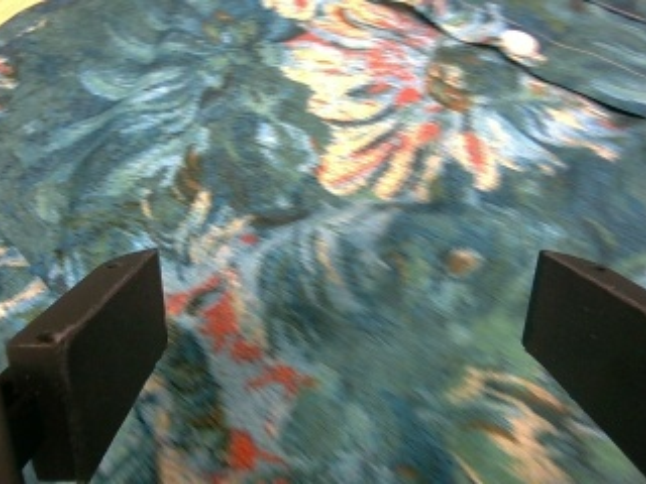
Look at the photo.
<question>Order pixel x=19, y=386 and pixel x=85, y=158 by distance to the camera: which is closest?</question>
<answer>Pixel x=19, y=386</answer>
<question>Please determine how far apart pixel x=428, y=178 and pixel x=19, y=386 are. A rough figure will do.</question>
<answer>Roughly 5 inches</answer>
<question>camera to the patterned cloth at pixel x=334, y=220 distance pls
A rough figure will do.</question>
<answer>Roughly 5 inches</answer>
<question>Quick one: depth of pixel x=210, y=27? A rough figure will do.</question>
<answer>Roughly 7 inches</answer>
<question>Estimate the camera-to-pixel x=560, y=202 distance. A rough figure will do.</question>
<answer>Roughly 5 inches</answer>
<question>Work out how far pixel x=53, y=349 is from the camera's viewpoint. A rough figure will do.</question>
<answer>Roughly 2 inches</answer>
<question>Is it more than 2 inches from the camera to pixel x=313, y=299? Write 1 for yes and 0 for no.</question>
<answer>1</answer>
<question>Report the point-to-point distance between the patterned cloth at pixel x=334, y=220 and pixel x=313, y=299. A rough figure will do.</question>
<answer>Roughly 1 inch</answer>
